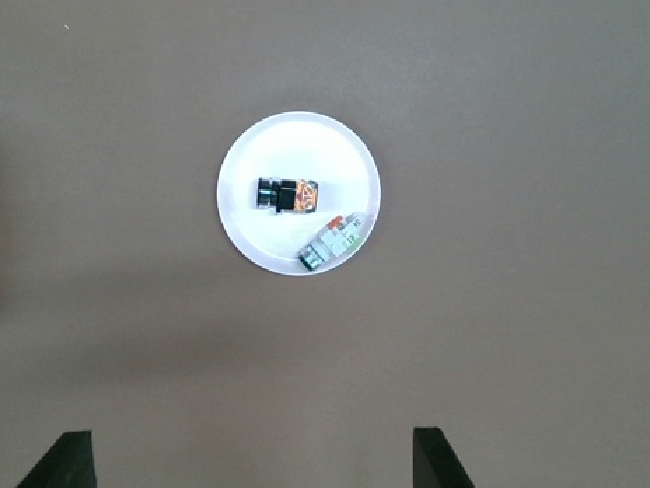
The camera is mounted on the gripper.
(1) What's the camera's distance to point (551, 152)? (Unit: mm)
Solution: Around 642 mm
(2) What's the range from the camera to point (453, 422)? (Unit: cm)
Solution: Around 68.4 cm
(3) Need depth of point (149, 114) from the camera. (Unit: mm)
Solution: Around 598 mm
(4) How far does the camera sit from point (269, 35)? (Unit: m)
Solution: Around 0.596 m
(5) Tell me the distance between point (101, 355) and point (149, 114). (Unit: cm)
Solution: Around 29.1 cm
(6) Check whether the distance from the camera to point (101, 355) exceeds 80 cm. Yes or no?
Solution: No
